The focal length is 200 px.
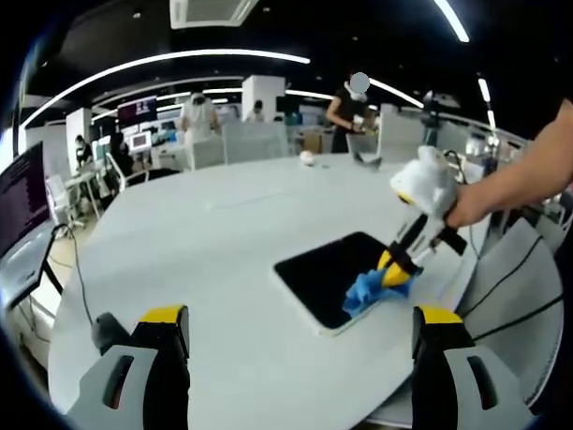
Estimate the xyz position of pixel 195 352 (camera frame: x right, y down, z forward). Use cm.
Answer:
(-11.6, 16.9, 18.4)

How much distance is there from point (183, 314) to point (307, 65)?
576.6 cm

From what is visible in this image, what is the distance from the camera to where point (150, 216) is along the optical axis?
1.709 feet

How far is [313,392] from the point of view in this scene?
0.480 ft

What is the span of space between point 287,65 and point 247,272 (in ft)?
18.46

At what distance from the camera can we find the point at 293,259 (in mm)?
353

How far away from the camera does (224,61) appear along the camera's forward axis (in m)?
3.71

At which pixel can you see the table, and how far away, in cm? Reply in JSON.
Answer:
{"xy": [219, 244], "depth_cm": 39.8}

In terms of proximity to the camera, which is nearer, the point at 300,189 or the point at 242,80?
the point at 300,189

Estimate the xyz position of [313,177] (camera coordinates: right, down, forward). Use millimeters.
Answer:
(114, -162, 846)

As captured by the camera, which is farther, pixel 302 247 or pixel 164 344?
pixel 302 247

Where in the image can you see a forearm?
[519, 184]

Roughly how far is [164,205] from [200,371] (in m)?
0.58

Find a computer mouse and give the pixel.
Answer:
(106, 326)

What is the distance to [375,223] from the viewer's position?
1.568 ft

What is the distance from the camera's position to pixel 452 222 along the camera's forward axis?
0.630ft

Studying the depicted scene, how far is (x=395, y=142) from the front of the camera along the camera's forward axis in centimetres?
120.3

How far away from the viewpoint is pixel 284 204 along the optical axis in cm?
58.1

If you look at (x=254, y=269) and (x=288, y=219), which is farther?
(x=288, y=219)

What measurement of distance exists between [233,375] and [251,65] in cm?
578.5

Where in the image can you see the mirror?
(327,277)
